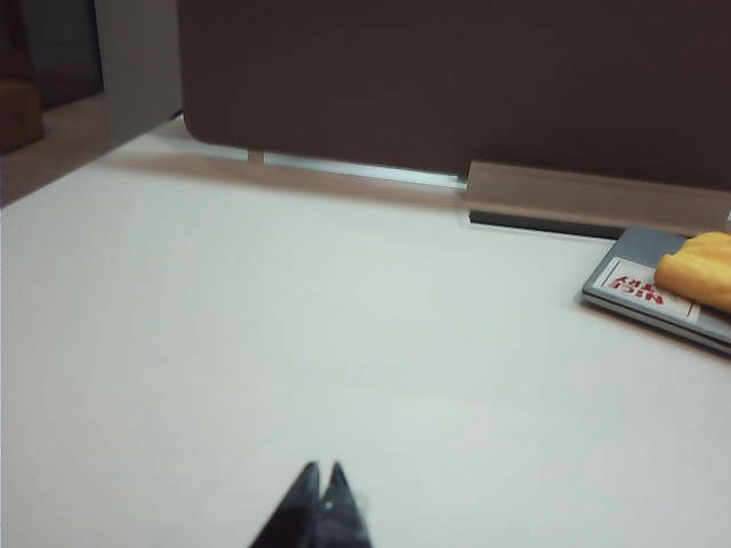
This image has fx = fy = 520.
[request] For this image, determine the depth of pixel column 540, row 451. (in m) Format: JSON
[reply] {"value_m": 0.328}
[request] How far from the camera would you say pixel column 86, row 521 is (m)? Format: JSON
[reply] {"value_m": 0.254}
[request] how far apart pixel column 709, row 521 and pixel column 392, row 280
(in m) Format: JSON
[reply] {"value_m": 0.308}
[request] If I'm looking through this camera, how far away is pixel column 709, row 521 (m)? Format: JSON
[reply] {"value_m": 0.293}
